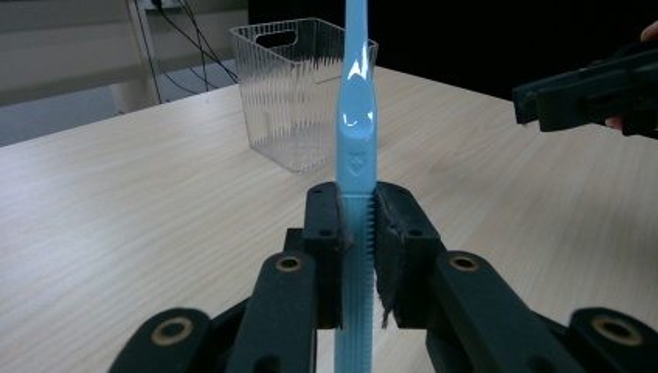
Input: Which is nearer to the camera, would you say: the handle at [357, 272] or the surface at [56, 325]?
Output: handle at [357, 272]
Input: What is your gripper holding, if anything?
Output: The gripper is holding a light blue, ridged handle that looks like part of a toothbrush.
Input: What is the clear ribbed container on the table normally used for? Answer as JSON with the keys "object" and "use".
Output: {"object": "clear ribbed container", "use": "storing and organising small items"}
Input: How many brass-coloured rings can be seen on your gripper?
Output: Four brass-coloured rings can be seen on the gripper.
Input: Say the depth of the surface at [500, 104]. Report lengths in cm.
Output: 49.2
Input: Pick the farther one: the surface at [75, 300] or the surface at [72, 24].
Output: surface at [72, 24]
Input: What's the depth of the surface at [505, 247] in this frame? Report lengths in cm.
Output: 25.2
